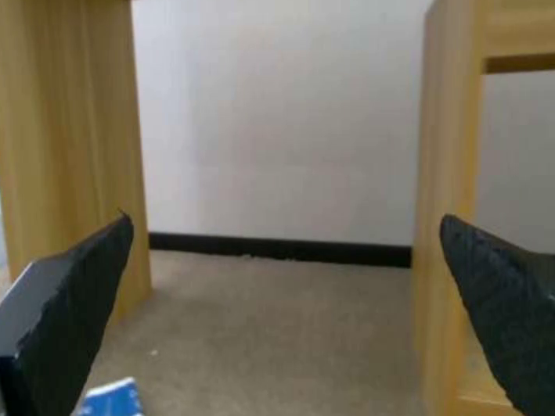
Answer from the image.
1. Could you estimate how far point (295,339) is from the camera (inches)? A rough figure will do. Spell it out.
Thirty-one inches
2. Less than 20 inches between the lens and point (383,282)?
Nope
3. Which of point (274,120) and point (554,352) is at the front, depth-wise?
Point (554,352)
4. Depth of point (300,284) from the viewer (inches)? A rough figure will do. Spell it out.
Forty inches
5. What distance is point (293,30) from the camera at (inches)? A rough figure will do. Spell it out.
Forty-four inches
6. From the camera, how far is point (210,120) (inches)? A rough figure will do. Spell it out.
Forty-eight inches
7. What is the distance between point (300,284) and point (554,352), measured point to point (inches)? A rough figure will do. Spell it out.
Thirty-seven inches
8. distance point (295,339) and point (274,120)
Use inches. A rough figure will do. Spell it out.
Twenty-two inches
